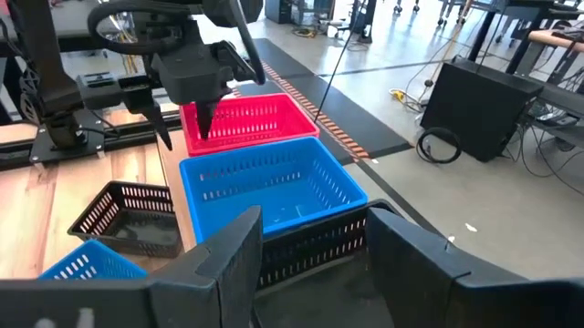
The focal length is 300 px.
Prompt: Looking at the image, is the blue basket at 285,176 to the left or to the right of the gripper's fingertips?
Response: left

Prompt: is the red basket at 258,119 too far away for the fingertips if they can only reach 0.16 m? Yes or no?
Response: yes

